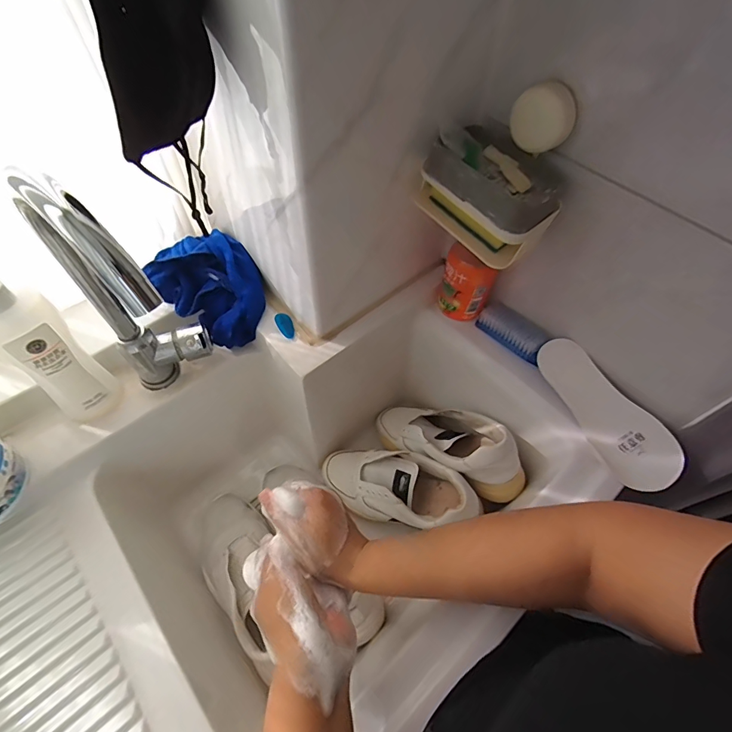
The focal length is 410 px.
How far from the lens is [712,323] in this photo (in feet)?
1.27

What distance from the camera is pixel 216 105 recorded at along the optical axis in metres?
0.51

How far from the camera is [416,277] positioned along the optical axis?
590 millimetres

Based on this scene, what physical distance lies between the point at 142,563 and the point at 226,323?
30.4 centimetres

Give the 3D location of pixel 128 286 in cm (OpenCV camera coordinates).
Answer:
(-15.4, -5.2, 26.7)

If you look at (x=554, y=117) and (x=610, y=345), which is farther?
(x=610, y=345)

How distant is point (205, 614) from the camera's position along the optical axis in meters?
0.51

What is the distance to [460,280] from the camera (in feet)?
1.69

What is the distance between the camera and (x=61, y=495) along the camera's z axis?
17.98 inches

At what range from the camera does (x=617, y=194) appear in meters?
0.38

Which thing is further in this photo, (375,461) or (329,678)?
(375,461)

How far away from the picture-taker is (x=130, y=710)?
1.143ft

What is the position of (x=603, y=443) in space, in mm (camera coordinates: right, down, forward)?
(272, 89, 472)

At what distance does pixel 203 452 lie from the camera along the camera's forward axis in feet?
1.98

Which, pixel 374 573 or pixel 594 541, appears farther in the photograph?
pixel 374 573

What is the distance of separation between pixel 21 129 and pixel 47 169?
41 millimetres

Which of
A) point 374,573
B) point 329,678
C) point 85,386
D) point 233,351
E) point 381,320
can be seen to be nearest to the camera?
point 329,678

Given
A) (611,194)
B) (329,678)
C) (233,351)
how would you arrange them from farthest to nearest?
(233,351)
(611,194)
(329,678)

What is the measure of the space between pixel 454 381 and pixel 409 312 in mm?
122

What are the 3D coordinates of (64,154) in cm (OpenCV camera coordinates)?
(-34.7, -24.4, 47.4)

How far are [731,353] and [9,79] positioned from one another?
0.75m

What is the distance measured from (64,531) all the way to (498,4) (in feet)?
2.21

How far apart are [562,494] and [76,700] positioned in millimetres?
498
